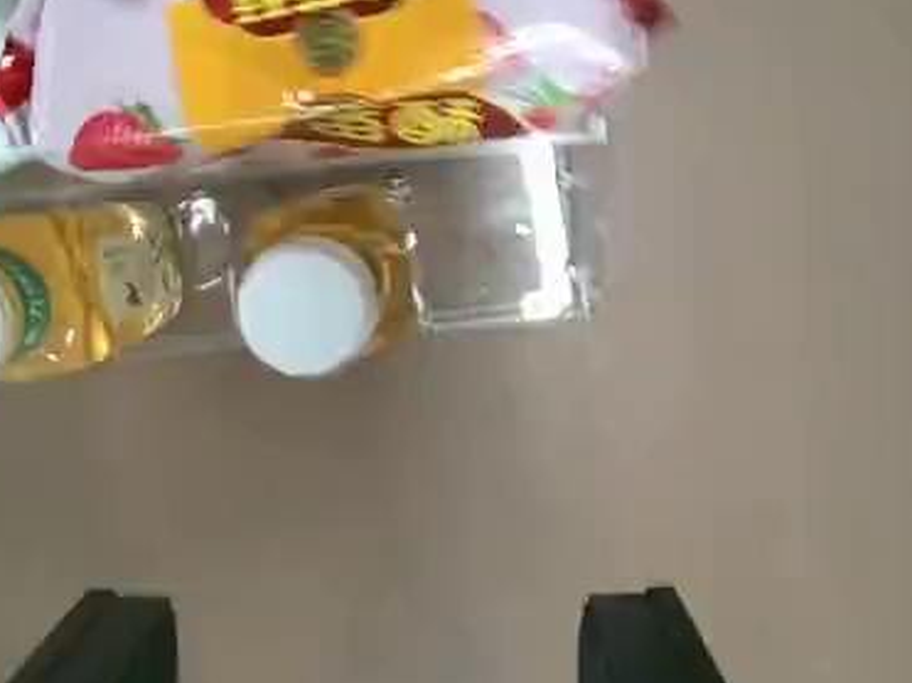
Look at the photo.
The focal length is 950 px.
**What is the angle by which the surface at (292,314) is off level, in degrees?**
3

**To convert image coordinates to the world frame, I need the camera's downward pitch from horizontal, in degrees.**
79

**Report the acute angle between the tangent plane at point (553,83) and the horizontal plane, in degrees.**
62

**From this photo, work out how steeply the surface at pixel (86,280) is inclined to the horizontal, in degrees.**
76

